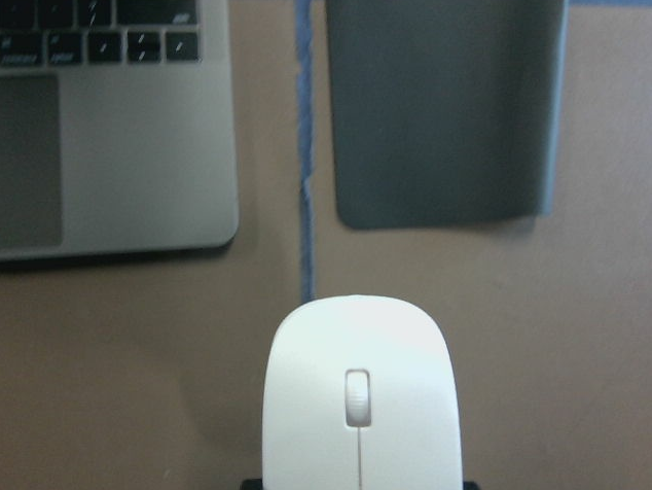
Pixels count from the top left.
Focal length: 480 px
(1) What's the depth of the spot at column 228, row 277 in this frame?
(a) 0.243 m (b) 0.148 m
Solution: a
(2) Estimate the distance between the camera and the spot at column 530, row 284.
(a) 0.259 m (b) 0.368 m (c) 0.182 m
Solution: a
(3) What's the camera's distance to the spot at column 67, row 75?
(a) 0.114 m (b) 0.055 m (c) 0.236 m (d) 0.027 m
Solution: c
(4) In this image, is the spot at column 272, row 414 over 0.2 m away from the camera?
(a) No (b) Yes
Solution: a
